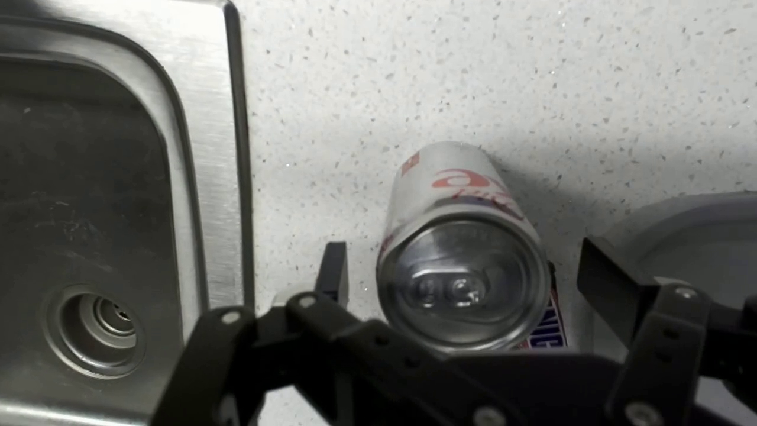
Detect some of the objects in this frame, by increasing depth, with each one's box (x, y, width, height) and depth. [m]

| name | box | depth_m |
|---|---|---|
| silver soda can | [376, 142, 175, 210] | 0.136 |
| gray plastic bowl | [593, 192, 164, 233] | 0.228 |
| stainless steel sink | [0, 0, 254, 425] | 0.401 |

